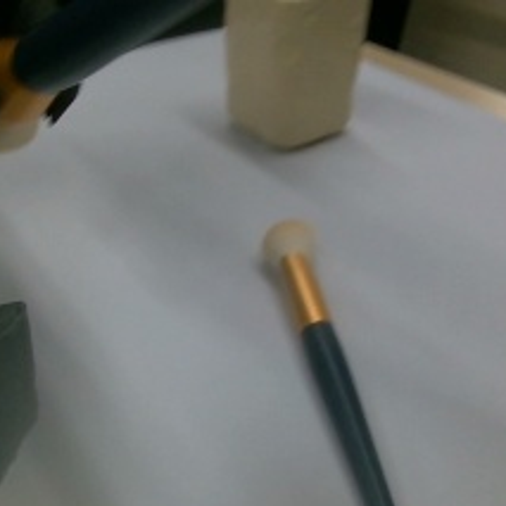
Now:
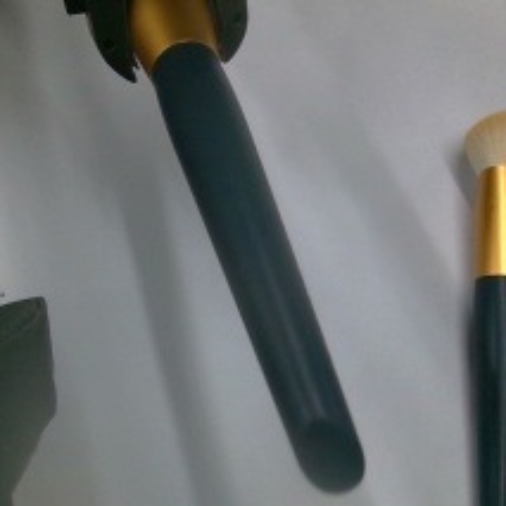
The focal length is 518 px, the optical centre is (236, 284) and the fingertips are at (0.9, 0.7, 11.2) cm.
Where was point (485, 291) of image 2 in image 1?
[311, 336]
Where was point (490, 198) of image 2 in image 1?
[290, 275]
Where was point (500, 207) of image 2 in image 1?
[299, 279]
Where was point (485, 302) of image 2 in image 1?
[313, 344]
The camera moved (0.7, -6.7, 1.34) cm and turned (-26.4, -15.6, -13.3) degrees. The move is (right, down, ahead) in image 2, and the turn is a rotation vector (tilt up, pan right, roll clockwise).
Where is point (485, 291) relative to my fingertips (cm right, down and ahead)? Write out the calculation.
In image 1: (311, 336)
Lens distortion: small
Corrected for the turn = (311, 336) rotated by (26.4, 15.6, 13.3) degrees = (489, 121)
Disparity in y = 121 − 291 = -170 px
Pixels from centre = 121 − 284 = -163 px
Depth = (focal length × move down − pixels from centre × move ahead) ÷ disparity = (518 × (-6.7) − (-163) × 1.34) ÷ (-170) = (-3470.6 − (-218.42)) ÷ (-170) = -3252.18 ÷ (-170) = 19.1 cm
Right of the camera = (x − centre x) × depth ÷ focal length = (485 − 236) × 19.1 ÷ 518 = 9.2 cm
Down from the camera = (y − centre y) × depth ÷ focal length = (291 − 284) × 19.1 ÷ 518 = 0.3 cm
From the fingertips = (right, down, depth) − fingertips = (9.2, 0.3, 19.1) − (0.9, 0.7, 11.2) = (8.3, -0.4, 7.9) cm
Between the fingers? no
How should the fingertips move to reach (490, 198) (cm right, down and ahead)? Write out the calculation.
In image 1: (290, 275)
Lens distortion: small
Corrected for the turn = (290, 275) rotated by (26.4, 15.6, 13.3) degrees = (491, 41)
Disparity in y = 41 − 198 = -157 px
Pixels from centre = 41 − 284 = -243 px
Depth = (focal length × move down − pixels from centre × move ahead) ÷ disparity = (518 × (-6.7) − (-243) × 1.34) ÷ (-157) = (-3470.6 − (-325.62)) ÷ (-157) = -3144.98 ÷ (-157) = 20.0 cm
Right of the camera = (x − centre x) × depth ÷ focal length = (490 − 236) × 20.0 ÷ 518 = 9.8 cm
Down from the camera = (y − centre y) × depth ÷ focal length = (198 − 284) × 20.0 ÷ 518 = -3.3 cm
From the fingertips = (right, down, depth) − fingertips = (9.8, -3.3, 20.0) − (0.9, 0.7, 11.2) = (8.9, -4.0, 8.8) cm
Between the fingers? no
